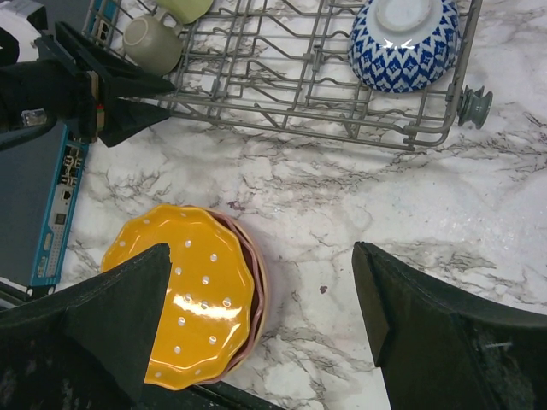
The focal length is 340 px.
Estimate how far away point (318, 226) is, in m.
0.383
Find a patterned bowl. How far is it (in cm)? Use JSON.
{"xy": [403, 40], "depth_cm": 31.5}
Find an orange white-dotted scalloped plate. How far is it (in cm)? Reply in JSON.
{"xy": [203, 326], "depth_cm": 36.1}
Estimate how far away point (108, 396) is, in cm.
9.4
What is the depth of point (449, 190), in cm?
34.2
